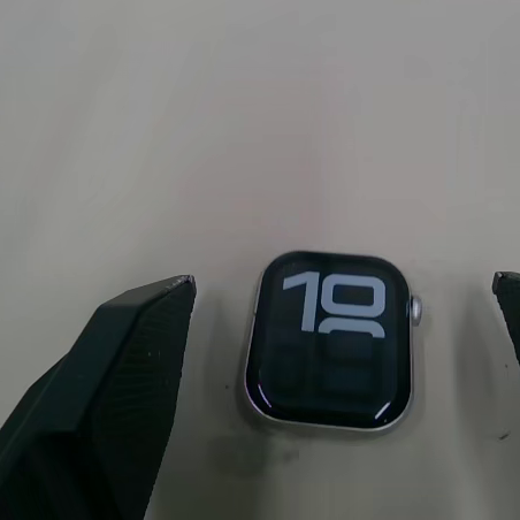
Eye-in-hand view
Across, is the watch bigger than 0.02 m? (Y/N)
Y
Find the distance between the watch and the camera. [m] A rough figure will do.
0.10 m
